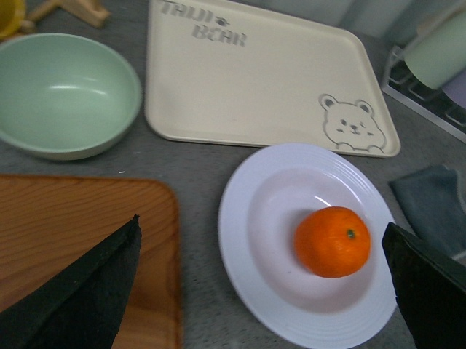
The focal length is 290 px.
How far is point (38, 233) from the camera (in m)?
0.245
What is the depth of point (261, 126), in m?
0.385
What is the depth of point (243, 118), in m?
0.382
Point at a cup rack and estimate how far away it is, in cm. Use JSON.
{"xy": [432, 105], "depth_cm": 52.0}
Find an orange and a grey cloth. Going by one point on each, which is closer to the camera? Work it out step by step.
Orange: pixel (332, 238), depth: about 26.5 cm
Grey cloth: pixel (429, 194), depth: about 41.9 cm
Comparison: 26.5 < 41.9
Closer to the camera: orange
